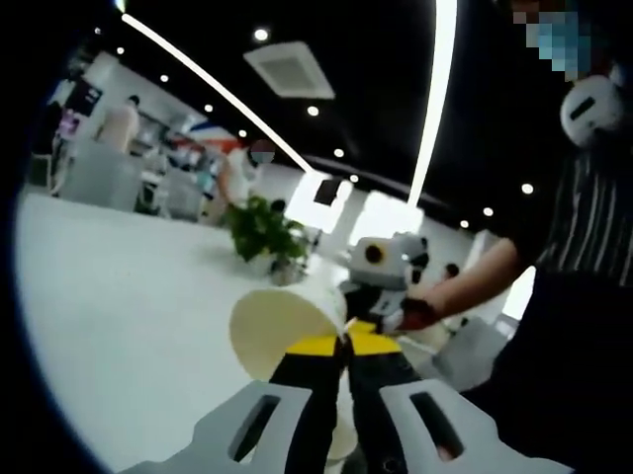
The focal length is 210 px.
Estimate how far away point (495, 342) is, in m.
1.15
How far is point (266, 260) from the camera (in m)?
0.83
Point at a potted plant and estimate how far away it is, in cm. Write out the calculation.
Pixel: (269, 239)
Opposite edges: (247, 262), (281, 213)
Apparent span = sqrt((281 - 247)^2 + (262 - 213)^2) = 60 px
Physical span ≈ 23.9 cm
Distance = focal length * physical span / apparent span = 210 * 23.9 / 60 = 83.7 cm
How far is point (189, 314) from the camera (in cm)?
36.7
